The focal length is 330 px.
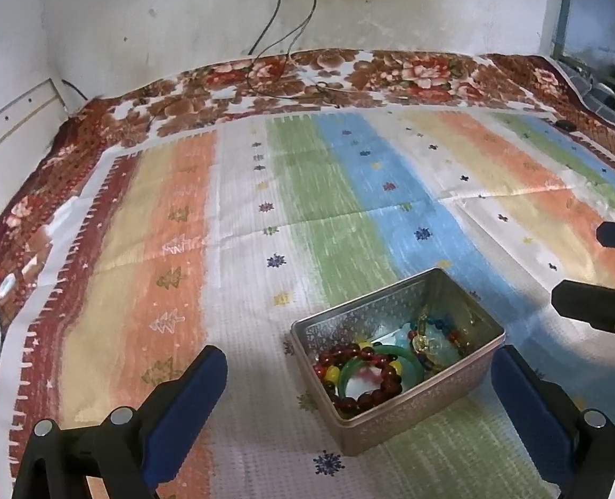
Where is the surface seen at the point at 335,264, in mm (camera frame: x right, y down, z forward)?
(33, 17, 384)

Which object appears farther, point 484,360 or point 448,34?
point 448,34

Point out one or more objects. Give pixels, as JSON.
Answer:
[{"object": "clear yellowish pendant", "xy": [427, 343]}]

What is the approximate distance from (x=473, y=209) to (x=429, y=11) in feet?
3.321

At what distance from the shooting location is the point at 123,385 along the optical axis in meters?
0.265

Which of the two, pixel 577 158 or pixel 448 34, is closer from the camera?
pixel 577 158

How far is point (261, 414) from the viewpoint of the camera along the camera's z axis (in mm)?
248

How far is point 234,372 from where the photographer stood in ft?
0.925

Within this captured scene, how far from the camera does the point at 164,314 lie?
0.339 metres

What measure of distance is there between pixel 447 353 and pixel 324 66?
3.301 ft

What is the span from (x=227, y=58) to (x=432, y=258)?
1063mm

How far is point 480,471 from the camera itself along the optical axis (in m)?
0.171

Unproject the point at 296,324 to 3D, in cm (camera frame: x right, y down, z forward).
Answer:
(-0.9, 5.7, 24.4)

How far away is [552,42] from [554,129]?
75.6 centimetres

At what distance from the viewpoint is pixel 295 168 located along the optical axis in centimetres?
55.7

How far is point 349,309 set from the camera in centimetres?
25.9

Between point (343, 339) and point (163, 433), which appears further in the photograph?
point (343, 339)

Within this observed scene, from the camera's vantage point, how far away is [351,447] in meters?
0.200
